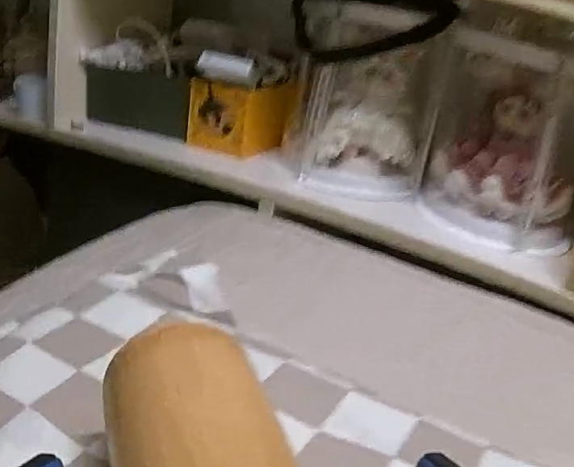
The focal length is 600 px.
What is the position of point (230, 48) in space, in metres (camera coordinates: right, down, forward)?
(-0.077, -0.265, 0.830)

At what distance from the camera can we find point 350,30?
2.087ft

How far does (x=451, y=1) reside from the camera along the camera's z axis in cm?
62.9

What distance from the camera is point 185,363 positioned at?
224 millimetres

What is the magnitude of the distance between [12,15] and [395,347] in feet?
3.505

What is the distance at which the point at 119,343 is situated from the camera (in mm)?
329

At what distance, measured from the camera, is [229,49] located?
830mm

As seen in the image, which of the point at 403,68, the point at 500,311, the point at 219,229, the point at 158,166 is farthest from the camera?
the point at 158,166

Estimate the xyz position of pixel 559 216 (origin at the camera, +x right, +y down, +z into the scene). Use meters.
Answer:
(0.302, -0.025, 0.621)

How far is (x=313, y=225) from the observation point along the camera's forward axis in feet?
2.189

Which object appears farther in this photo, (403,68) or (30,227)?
(30,227)

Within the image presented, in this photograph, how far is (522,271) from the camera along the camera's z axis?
1.878ft

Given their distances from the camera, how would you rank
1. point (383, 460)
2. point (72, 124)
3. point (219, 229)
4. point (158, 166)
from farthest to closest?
point (72, 124) > point (158, 166) > point (219, 229) > point (383, 460)

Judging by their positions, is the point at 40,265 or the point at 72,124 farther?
the point at 72,124

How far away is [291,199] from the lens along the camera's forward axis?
66.9cm

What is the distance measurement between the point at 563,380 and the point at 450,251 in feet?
0.629

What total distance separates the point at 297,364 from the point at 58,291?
0.814ft

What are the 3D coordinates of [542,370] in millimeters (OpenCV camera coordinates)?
(208, 105, 448)

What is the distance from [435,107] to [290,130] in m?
0.184

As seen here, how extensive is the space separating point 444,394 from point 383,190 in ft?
1.096

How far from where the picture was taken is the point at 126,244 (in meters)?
0.568

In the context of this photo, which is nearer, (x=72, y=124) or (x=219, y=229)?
(x=219, y=229)

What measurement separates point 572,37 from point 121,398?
563 millimetres
